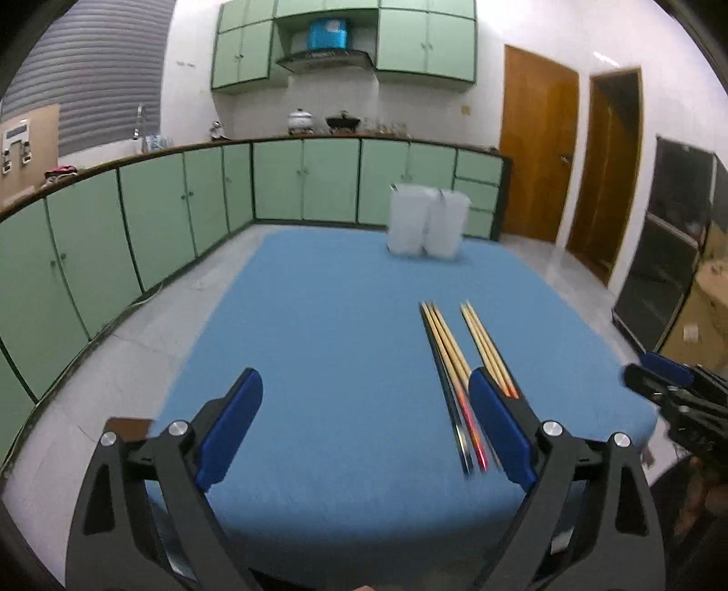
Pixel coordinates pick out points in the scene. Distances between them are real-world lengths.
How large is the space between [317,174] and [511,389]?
2.184 meters

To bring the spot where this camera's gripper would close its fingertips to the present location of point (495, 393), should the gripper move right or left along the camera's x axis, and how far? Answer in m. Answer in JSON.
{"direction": "right", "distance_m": 0.047}

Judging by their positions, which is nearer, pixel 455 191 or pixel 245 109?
pixel 455 191

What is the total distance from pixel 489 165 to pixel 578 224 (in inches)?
54.88

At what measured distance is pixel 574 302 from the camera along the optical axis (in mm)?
1457

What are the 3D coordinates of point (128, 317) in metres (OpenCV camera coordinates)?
(-1.225, 0.101, 1.055)

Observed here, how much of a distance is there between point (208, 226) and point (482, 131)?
8.124 ft

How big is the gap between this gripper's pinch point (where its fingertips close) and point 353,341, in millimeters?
180

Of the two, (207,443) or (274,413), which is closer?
(207,443)

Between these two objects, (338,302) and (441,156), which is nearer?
(338,302)

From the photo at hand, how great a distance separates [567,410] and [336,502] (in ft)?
0.794

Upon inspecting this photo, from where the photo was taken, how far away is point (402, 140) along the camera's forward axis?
1847 millimetres

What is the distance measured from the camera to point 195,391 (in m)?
0.226

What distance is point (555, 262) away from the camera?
6.661ft

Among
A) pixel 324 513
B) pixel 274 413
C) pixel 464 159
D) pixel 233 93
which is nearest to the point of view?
pixel 324 513

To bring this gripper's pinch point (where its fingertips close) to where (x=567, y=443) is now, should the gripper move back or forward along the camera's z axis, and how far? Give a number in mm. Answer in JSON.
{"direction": "back", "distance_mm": 73}

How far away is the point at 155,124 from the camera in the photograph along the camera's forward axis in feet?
4.361

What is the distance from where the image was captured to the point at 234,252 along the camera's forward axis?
1.765 m

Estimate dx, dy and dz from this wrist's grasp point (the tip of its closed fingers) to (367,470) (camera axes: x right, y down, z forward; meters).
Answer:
(0.002, 0.094, 0.050)

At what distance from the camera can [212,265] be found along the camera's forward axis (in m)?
1.585

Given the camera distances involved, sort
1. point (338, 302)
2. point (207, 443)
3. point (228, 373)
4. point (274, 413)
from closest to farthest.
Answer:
point (207, 443), point (274, 413), point (228, 373), point (338, 302)

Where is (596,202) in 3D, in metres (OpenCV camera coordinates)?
(2.457, -1.017, 2.088)

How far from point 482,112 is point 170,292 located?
2874mm

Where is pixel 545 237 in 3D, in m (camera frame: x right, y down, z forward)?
(1.974, -0.663, 2.559)

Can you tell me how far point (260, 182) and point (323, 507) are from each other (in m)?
2.456

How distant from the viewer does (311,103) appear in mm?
2186

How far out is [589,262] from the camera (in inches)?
85.44
